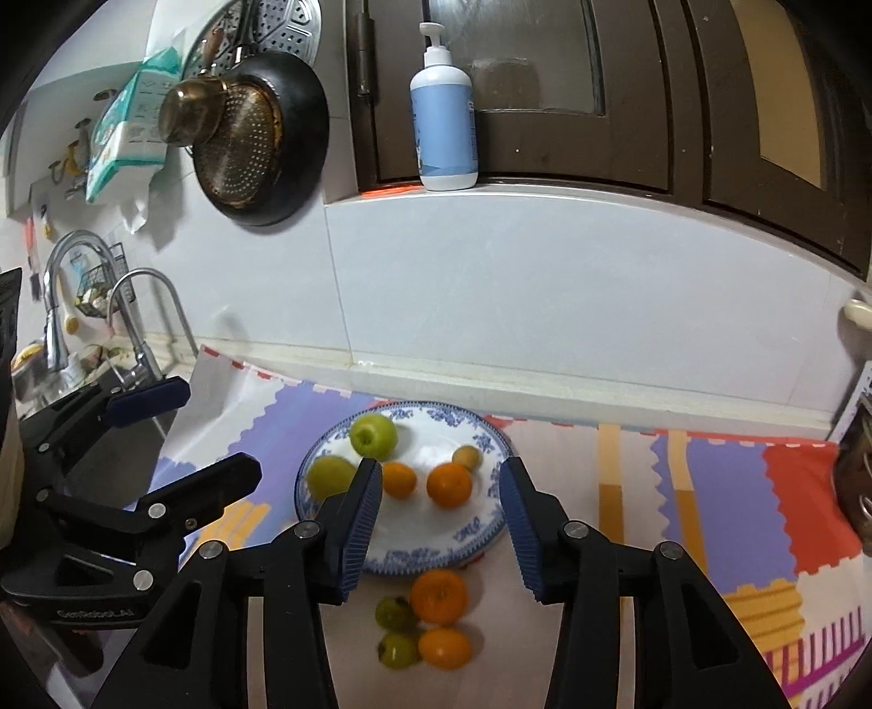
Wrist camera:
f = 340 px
Q1. With respect to the blue-patterned plate at (416, 538), what is the relative position of the small round orange at (449, 481) along the camera's left/right, up/down and forward/back axes?
[1] 29 mm right, then 48 mm down, then 14 mm forward
[2] 29 mm left, then 48 mm up, then 14 mm forward
[3] 29 mm right, then 48 mm up, then 14 mm forward
[4] 29 mm left, then 48 mm down, then 14 mm forward
A1. 3

Q2. Would a finger opening of 26 mm be wide enough for the small round orange at (449, 481)?
[1] Yes
[2] No
A2. 2

